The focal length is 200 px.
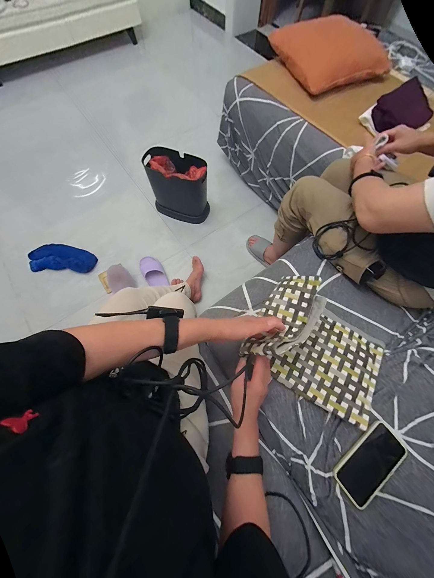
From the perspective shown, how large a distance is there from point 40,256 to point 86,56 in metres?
1.989

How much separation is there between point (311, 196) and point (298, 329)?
1.455 ft

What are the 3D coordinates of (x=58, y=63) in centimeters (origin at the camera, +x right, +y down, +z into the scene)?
(-130.0, -186.0, 168.5)

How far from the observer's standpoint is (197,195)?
1095mm

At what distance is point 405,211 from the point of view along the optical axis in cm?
39.5

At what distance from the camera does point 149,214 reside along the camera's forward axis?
4.020 feet

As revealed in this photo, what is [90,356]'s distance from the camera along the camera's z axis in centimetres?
27.4

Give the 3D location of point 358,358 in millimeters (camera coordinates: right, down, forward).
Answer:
(331, 162, 479)

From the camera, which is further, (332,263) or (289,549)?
(332,263)

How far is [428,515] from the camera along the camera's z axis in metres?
0.367

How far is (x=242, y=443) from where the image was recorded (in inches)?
14.36

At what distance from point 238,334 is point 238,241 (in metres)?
0.835

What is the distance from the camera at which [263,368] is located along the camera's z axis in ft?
1.399

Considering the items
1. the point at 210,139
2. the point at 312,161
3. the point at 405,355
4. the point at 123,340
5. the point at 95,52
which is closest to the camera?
the point at 123,340

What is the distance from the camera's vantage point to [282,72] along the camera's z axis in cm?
92.7

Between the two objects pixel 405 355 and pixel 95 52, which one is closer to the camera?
pixel 405 355

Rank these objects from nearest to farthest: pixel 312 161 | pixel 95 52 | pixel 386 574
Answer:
1. pixel 386 574
2. pixel 312 161
3. pixel 95 52

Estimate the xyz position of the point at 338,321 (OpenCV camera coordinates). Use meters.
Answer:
(0.310, 0.083, 0.523)

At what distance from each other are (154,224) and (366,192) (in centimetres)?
104.0

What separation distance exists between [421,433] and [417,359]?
0.159 metres

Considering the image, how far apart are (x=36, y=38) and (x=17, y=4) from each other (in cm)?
18.0

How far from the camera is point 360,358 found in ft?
1.571

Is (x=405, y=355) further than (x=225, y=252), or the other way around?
(x=225, y=252)
